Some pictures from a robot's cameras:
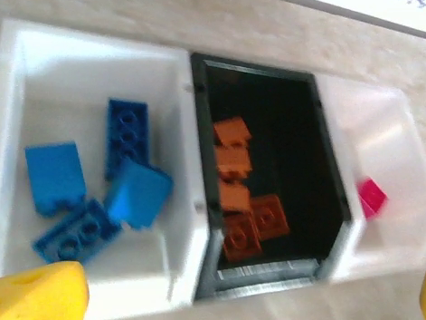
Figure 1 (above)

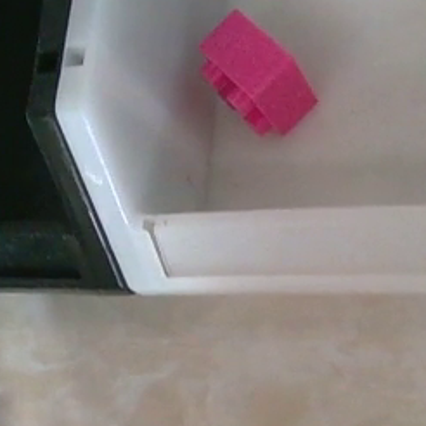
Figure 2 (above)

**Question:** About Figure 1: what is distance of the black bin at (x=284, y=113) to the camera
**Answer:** 0.346 m.

